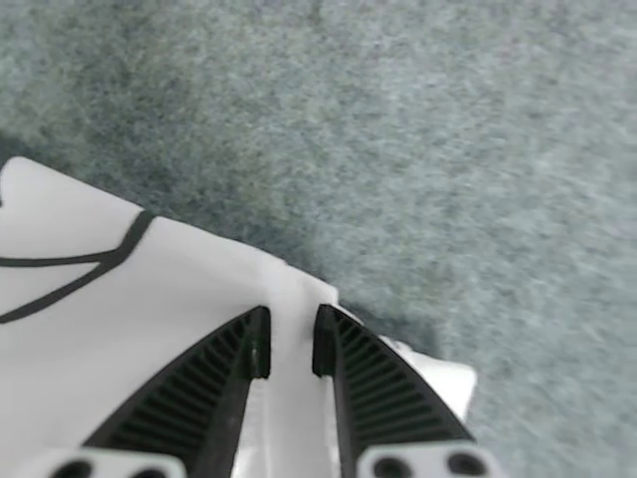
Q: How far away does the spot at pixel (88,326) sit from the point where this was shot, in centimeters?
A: approximately 13.3 centimeters
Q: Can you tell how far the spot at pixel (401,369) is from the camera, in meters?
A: approximately 0.099 meters
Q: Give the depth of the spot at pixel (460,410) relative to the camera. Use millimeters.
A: approximately 131 millimeters
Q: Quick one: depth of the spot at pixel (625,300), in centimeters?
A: approximately 13.9 centimeters
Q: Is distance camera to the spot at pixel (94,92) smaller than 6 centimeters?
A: no
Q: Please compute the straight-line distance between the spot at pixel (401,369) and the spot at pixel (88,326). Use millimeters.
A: approximately 92 millimeters
